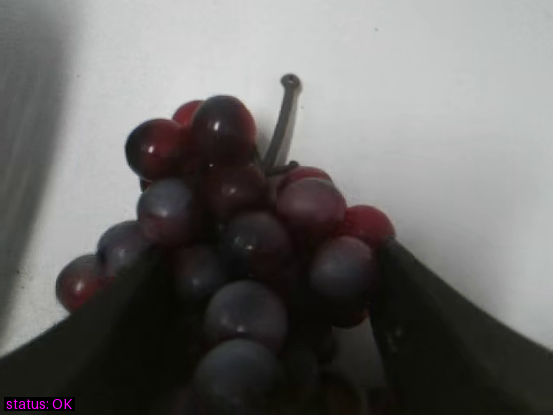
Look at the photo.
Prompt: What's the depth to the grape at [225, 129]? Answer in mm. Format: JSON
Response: {"estimate_mm": 119}

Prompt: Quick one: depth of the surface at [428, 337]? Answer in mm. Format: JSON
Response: {"estimate_mm": 84}

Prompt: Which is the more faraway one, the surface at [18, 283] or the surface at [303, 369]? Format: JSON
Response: {"estimate": "surface at [18, 283]"}

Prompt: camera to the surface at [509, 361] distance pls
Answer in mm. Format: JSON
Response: {"estimate_mm": 67}

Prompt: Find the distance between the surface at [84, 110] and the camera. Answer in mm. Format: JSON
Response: {"estimate_mm": 146}

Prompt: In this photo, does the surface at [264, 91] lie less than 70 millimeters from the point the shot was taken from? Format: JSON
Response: {"estimate": false}

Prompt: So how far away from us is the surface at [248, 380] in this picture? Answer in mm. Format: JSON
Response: {"estimate_mm": 83}

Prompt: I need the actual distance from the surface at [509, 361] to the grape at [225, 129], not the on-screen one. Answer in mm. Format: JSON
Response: {"estimate_mm": 85}

